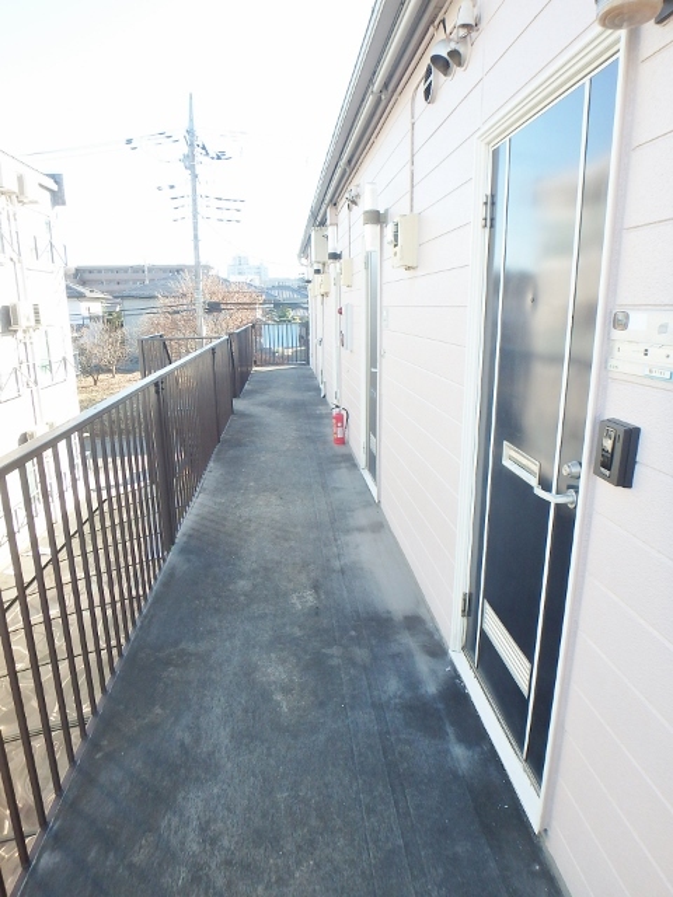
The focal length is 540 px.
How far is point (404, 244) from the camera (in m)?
2.760
